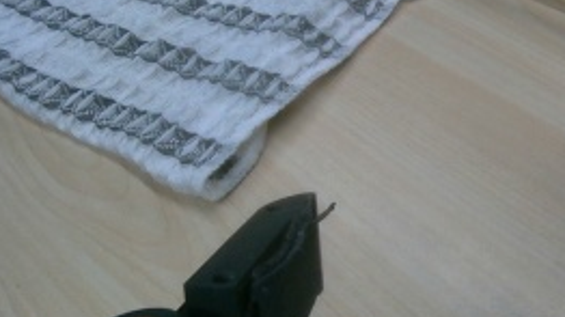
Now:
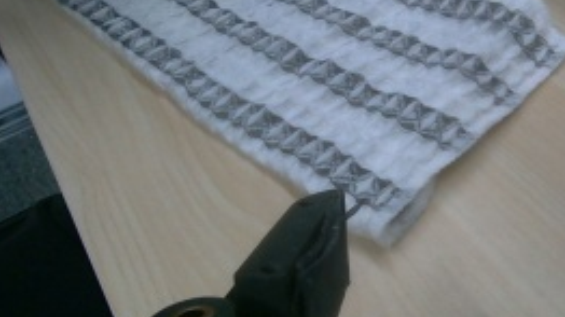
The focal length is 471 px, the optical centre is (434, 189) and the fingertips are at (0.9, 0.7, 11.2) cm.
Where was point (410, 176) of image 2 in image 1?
[233, 131]
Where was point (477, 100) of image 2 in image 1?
[303, 56]
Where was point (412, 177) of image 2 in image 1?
[235, 133]
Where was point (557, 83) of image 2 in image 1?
[389, 32]
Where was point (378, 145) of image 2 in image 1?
[203, 109]
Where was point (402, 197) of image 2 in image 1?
[224, 151]
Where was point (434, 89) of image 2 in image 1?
[259, 51]
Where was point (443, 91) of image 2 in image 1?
[268, 52]
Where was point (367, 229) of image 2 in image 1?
[190, 185]
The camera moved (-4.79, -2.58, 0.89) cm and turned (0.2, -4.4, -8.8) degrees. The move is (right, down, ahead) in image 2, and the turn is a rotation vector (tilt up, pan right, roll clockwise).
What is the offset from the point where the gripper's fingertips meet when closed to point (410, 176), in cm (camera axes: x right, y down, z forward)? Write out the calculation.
In image 1: (233, 131)
Lens distortion: small
Without the rotation = (233, 131) rotated by (-0.2, 4.4, 8.8) degrees = (285, 108)
Shift in x = 285 - 410 = -125 px
Pixels from centre = 285 - 434 = -149 px
Depth = (focal length × move right - pixels from centre × move ahead) / shift = (471 × (-4.79) - (-149) × 0.89) / (-125) = (-2256.09 - (-132.61)) / (-125) = -2123.48 / (-125) = 17.0 cm
Right of the camera = (x - centre x) × depth / focal length = (410 - 434) × 17.0 / 471 = -0.9 cm
Down from the camera = (y - centre y) × depth / focal length = (176 - 189) × 17.0 / 471 = -0.5 cm
Offset = (right, down, depth) - fingertips = (-0.9, -0.5, 17.0) - (0.9, 0.7, 11.2) = (-1.8, -1.2, 5.8) cm
Between the fingers? no
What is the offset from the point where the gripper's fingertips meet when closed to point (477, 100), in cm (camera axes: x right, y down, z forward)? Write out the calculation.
In image 1: (303, 56)
Lens distortion: small
Without the rotation = (303, 56) rotated by (-0.2, 4.4, 8.8) degrees = (362, 45)
Shift in x = 362 - 477 = -115 px
Pixels from centre = 362 - 434 = -72 px
Depth = (focal length × move right - pixels from centre × move ahead) / shift = (471 × (-4.79) - (-72) × 0.89) / (-115) = (-2256.09 - (-64.08)) / (-115) = -2192.01 / (-115) = 19.1 cm
Right of the camera = (x - centre x) × depth / focal length = (477 - 434) × 19.1 / 471 = 1.7 cm
Down from the camera = (y - centre y) × depth / focal length = (100 - 189) × 19.1 / 471 = -3.6 cm
Offset = (right, down, depth) - fingertips = (1.7, -3.6, 19.1) - (0.9, 0.7, 11.2) = (0.8, -4.3, 7.9) cm
Between the fingers? no
